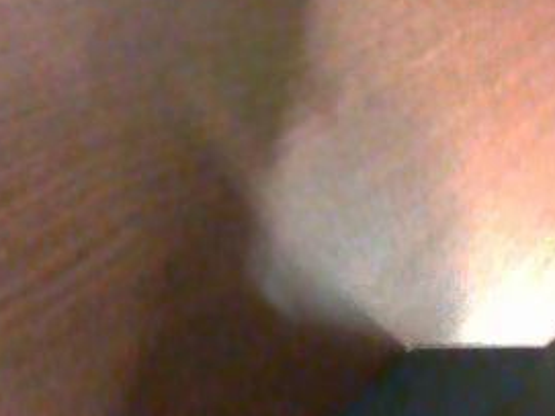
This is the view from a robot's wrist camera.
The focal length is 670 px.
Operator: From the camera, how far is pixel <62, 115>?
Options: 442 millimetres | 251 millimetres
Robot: 251 millimetres
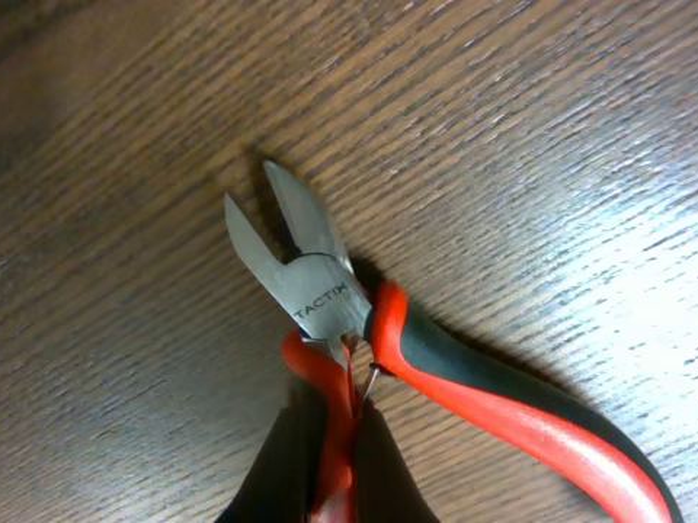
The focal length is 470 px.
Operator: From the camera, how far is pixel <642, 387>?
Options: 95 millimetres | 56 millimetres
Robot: 95 millimetres
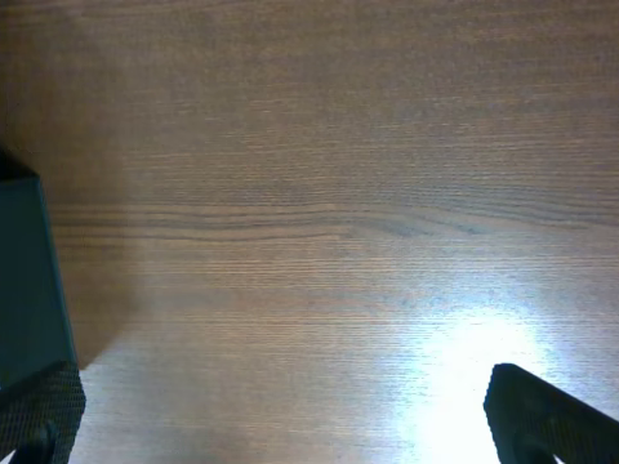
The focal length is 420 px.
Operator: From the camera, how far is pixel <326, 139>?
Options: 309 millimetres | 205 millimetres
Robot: 309 millimetres
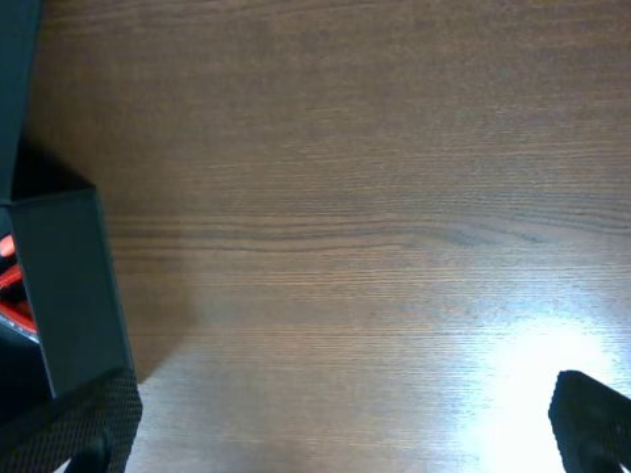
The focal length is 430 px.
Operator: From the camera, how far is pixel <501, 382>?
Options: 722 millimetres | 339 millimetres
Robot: 339 millimetres
